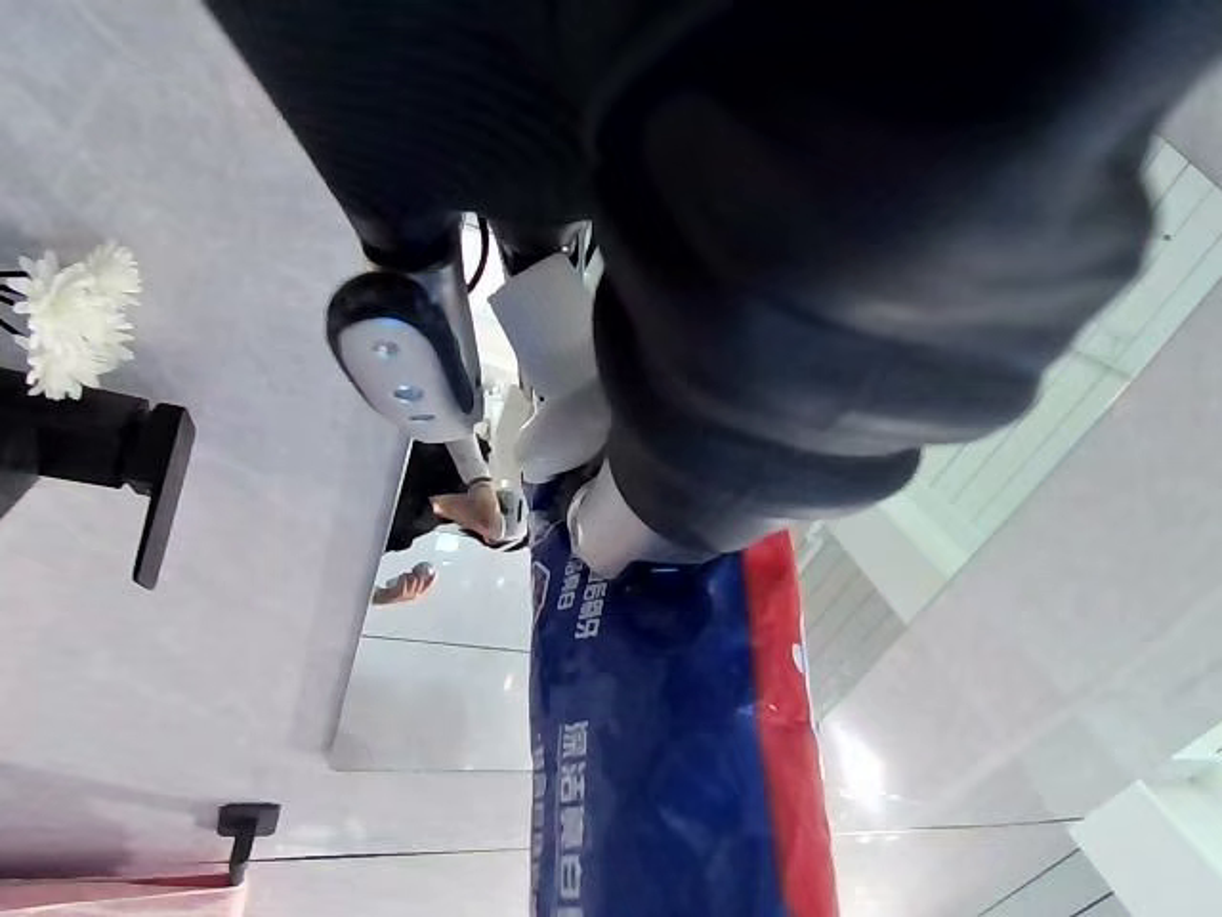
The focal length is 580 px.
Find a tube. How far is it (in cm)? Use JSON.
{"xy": [669, 747], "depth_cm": 9.1}
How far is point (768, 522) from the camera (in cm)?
8.2
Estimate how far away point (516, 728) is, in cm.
64.4
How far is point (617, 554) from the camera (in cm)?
10.2
